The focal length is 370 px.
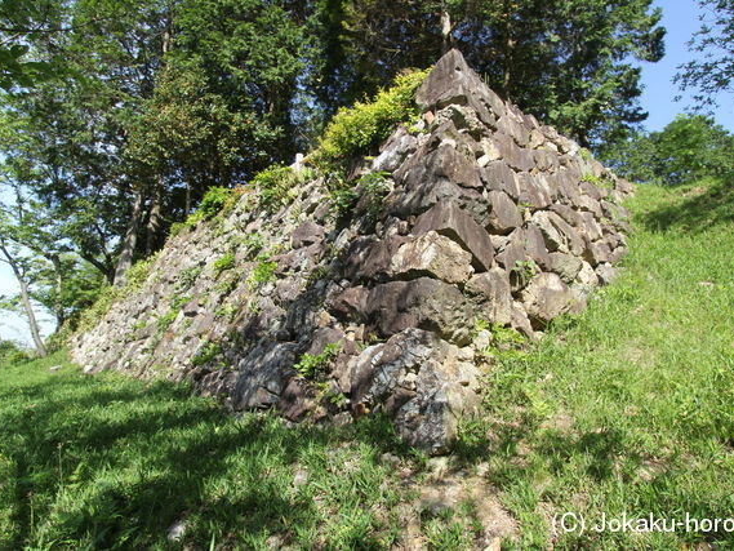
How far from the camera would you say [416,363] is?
367 cm

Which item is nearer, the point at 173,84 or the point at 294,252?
the point at 294,252

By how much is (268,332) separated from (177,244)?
8396mm

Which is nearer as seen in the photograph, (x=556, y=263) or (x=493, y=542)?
(x=493, y=542)

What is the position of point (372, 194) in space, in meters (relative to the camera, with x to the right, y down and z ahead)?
(0.08, -1.15, 5.30)

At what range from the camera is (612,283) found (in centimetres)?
609

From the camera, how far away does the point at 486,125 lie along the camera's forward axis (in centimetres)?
577

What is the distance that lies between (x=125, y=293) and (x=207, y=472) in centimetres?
1281

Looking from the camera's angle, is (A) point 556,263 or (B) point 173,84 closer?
(A) point 556,263

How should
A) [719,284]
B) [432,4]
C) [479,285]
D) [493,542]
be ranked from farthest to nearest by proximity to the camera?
[432,4]
[719,284]
[479,285]
[493,542]

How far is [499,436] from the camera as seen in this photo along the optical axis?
3.25 metres

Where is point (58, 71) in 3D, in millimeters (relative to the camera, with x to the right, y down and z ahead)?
(-2096, -1389, 2630)

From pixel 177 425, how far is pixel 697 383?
18.0ft

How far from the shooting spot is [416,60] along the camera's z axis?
1454 cm

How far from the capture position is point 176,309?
30.2ft

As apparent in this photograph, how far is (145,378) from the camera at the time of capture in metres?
7.92

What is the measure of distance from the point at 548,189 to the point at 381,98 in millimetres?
3281

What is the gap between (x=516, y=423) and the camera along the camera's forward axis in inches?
135

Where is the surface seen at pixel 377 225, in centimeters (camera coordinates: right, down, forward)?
(15, -69, 512)

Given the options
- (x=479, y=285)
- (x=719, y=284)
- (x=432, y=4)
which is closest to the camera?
(x=479, y=285)

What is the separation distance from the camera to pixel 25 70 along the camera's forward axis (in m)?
2.52

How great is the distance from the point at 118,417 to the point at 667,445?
19.3ft

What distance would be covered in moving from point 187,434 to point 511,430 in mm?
3322
